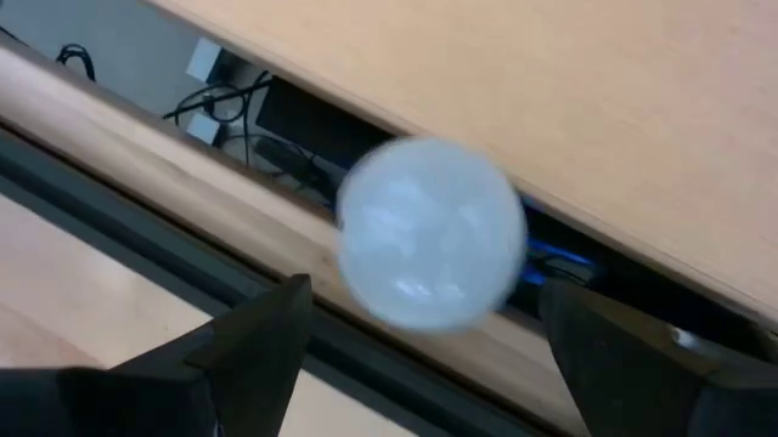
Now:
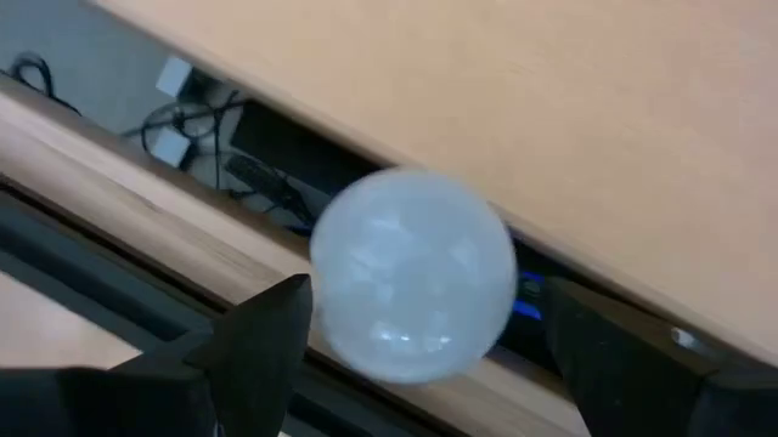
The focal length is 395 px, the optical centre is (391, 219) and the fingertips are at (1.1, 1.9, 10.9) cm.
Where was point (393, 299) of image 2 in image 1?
[407, 256]
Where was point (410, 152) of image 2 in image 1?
[424, 124]
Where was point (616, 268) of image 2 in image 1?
[624, 231]
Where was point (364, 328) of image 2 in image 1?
[382, 283]
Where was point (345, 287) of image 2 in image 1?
[367, 244]
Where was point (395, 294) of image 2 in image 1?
[409, 252]
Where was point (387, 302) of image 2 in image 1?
[401, 259]
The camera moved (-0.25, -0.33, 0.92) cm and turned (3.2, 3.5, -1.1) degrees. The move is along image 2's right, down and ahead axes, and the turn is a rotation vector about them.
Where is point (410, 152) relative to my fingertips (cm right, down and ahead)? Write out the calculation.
Match in image 1: (424, 124)
Lens distortion: small
Without the rotation = (424, 124) rotated by (-3.2, -3.5, 1.1) degrees = (401, 148)
Parallax in x = 401 − 410 = -9 px, too small to triangulate
Estimated depth ≈ 11.5 cm
Right of the camera = (x − centre x) × depth / focal length = (410 − 391) × 11.5 / 395 = 0.6 cm
Down from the camera = (y − centre y) × depth / focal length = (152 − 219) × 11.5 / 395 = -2.0 cm
From the fingertips = (right, down, depth) − fingertips = (0.6, -2.0, 11.5) − (1.1, 1.9, 10.9) = (-0.5, -3.9, 0.6) cm
Between the fingers? no
